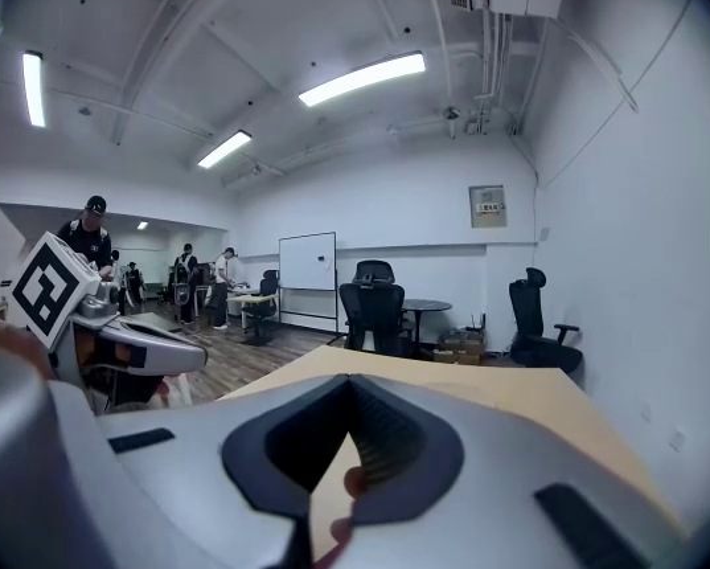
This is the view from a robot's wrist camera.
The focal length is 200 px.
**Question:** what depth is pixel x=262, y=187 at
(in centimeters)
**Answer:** Roughly 374 centimeters from the viewpoint.

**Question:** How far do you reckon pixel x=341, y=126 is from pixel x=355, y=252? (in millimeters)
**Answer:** My estimate is 1916 millimeters.

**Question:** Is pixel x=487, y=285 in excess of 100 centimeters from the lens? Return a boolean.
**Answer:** true

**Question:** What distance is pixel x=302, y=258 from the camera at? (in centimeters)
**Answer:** It's about 317 centimeters away.

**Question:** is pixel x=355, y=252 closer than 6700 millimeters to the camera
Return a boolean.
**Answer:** true

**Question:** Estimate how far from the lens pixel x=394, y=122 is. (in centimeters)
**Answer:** 216 centimeters, roughly.

